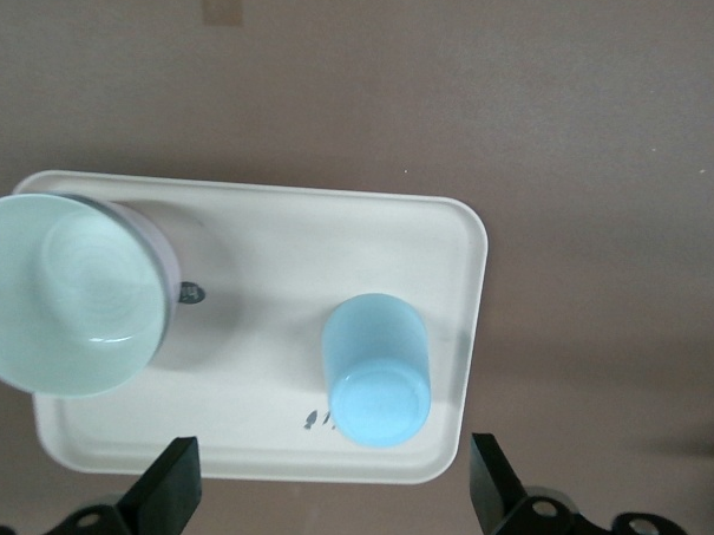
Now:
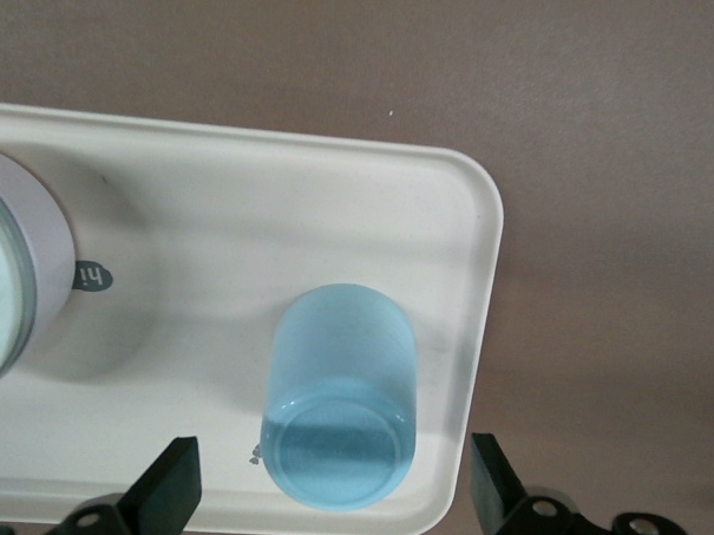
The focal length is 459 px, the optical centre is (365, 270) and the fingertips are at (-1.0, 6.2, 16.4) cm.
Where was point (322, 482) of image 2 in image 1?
[369, 428]
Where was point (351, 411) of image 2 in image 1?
[388, 380]
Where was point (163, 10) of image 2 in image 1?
[243, 107]
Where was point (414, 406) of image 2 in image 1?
[429, 379]
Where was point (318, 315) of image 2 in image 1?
[357, 317]
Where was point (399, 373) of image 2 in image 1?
[418, 355]
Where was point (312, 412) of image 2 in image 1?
[362, 382]
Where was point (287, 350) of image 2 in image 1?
[338, 342]
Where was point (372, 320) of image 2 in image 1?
[396, 319]
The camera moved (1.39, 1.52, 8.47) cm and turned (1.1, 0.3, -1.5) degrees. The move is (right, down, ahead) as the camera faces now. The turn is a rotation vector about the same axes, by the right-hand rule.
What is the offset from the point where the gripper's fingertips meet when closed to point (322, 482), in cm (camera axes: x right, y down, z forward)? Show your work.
Same point in image 1: (369, 428)
Lens distortion: small
Without the rotation = (369, 428) rotated by (-1.1, -0.3, 1.5) degrees = (362, 438)
Shift in y = 438 − 482 = -44 px
Pixels from centre = 438 − 270 = 168 px
Depth = (focal length × move down − pixels from centre × move ahead) / shift = (459 × 1.52 − 168 × 8.47) / (-44) = (697.68 − 1422.96) / (-44) = -725.28 / (-44) = 16.5 cm
Right of the camera = (x − centre x) × depth / focal length = (322 − 365) × 16.5 / 459 = -1.5 cm
Down from the camera = (y − centre y) × depth / focal length = (482 − 270) × 16.5 / 459 = 7.6 cm
From the fingertips = (right, down, depth) − fingertips = (-1.5, 7.6, 16.5) − (-1.0, 6.2, 16.4) = (-0.5, 1.4, 0.1) cm
Between the fingers? maybe
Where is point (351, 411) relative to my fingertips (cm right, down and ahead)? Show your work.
Same point in image 1: (388, 380)
Lens distortion: small
Without the rotation = (388, 380) rotated by (-1.1, -0.3, 1.5) degrees = (383, 390)
Shift in x = 383 − 351 = 32 px
Pixels from centre = 383 − 365 = 18 px
Depth = (focal length × move right − pixels from centre × move ahead) / shift = (459 × 1.39 − 18 × 8.47) / 32 = (638.01 − 152.46) / 32 = 485.55 / 32 = 15.2 cm
Right of the camera = (x − centre x) × depth / focal length = (351 − 365) × 15.2 / 459 = -0.5 cm
Down from the camera = (y − centre y) × depth / focal length = (411 − 270) × 15.2 / 459 = 4.7 cm
From the fingertips = (right, down, depth) − fingertips = (-0.5, 4.7, 15.2) − (-1.0, 6.2, 16.4) = (0.5, -1.5, -1.2) cm
Between the fingers? maybe
